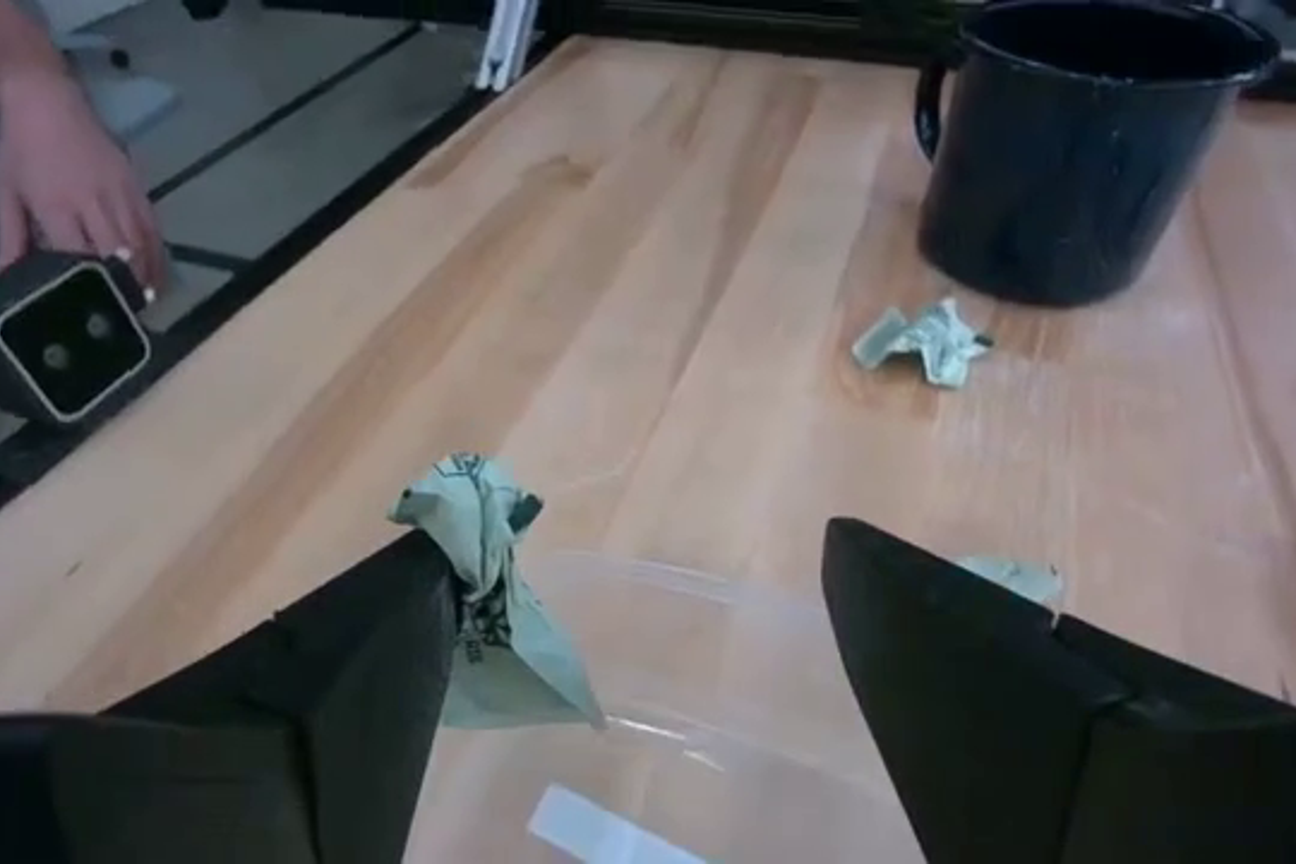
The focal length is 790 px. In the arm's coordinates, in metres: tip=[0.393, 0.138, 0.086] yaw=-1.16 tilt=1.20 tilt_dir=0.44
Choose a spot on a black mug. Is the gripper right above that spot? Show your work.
Black mug: at (1100, 82)
Going straight down, the gripper lands at: (670, 842)
Gap right in the picture: about 0.152 m
Gap up in the picture: about 0.186 m
Picture right, in the arm's axes = (cos(yaw), sin(yaw)) = (cos(-1.16), sin(-1.16)) = (0.399, -0.917)
Picture up, in the arm's axes = (-sin(yaw), cos(yaw)) = (0.917, 0.399)
Move = gap right * picture right + gap up * picture up = 0.152 * (0.399, -0.917) + 0.186 * (0.917, 0.399) = (0.231, -0.065) m
Target = tip + move = (0.393, 0.138) + (0.231, -0.065) = (0.624, 0.073) m
Distance to move = sqrt(0.231^2 + (-0.065)^2) = 0.240 m
Lined up (within 0.02 m)? 0.240 >= 0.02, so no
